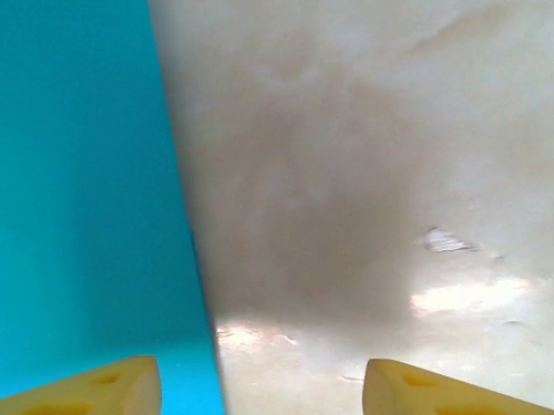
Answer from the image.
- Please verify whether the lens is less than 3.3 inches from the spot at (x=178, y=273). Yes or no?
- No
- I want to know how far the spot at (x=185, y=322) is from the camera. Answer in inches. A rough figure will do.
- 4 inches
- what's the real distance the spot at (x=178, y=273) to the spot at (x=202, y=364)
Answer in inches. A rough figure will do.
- 1 inch
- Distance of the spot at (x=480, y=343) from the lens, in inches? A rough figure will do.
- 4 inches
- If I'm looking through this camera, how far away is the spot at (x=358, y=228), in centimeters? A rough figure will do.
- 10 centimeters
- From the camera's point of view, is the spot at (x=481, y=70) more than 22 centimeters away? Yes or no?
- No
